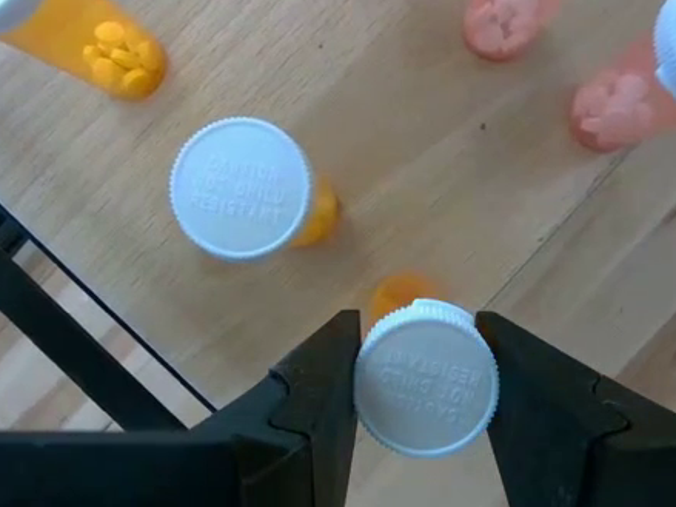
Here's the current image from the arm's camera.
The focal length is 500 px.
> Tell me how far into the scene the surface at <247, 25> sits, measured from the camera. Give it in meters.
Roughly 0.158m
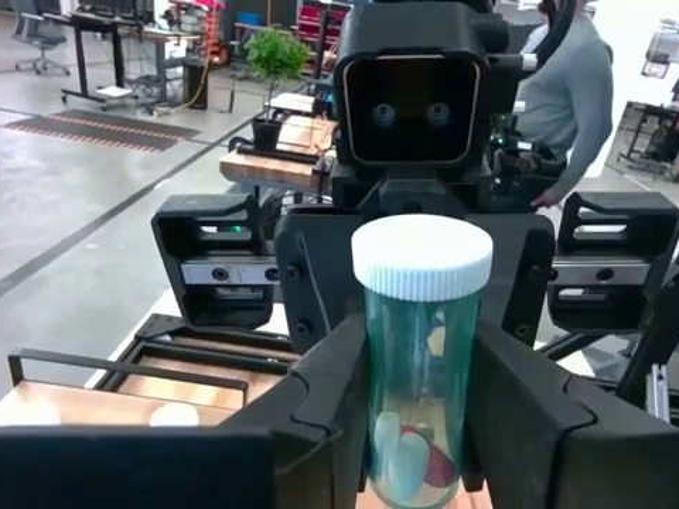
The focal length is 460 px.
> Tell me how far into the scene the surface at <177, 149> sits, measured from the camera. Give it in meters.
Roughly 4.406m
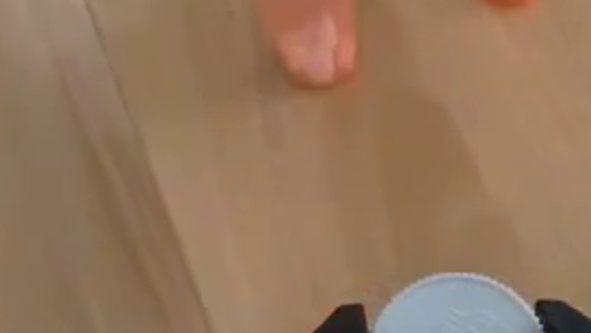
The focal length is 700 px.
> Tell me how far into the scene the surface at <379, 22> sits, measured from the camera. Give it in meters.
Roughly 0.202m
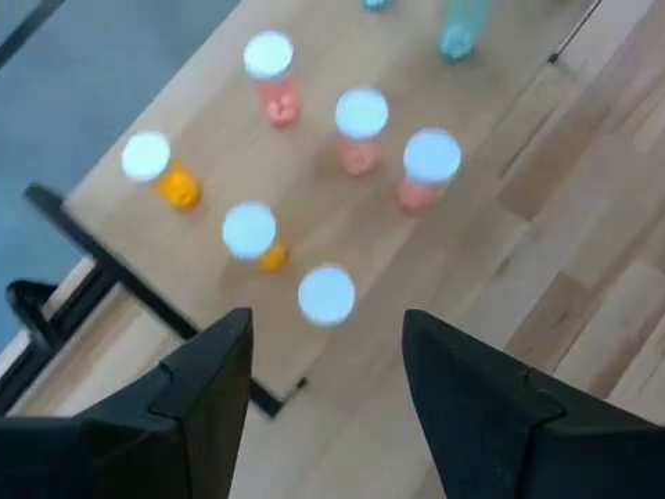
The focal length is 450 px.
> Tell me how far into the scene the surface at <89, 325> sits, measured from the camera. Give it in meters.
Roughly 0.419m
